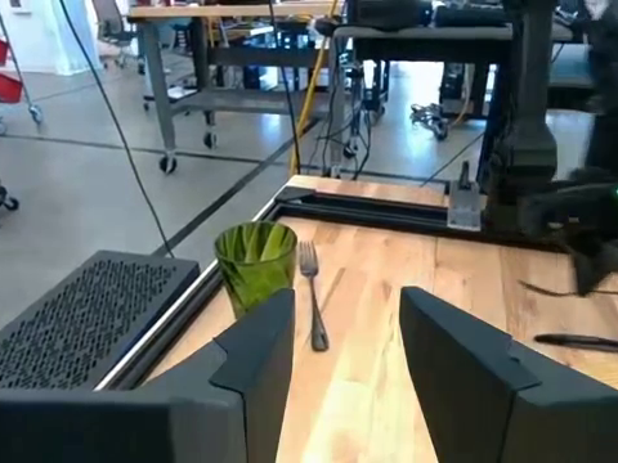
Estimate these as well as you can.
How far from the tips of my gripper is the green cup near (254, 245)?
A) 171.6 cm B) 39.0 cm C) 18.6 cm D) 81.8 cm
B

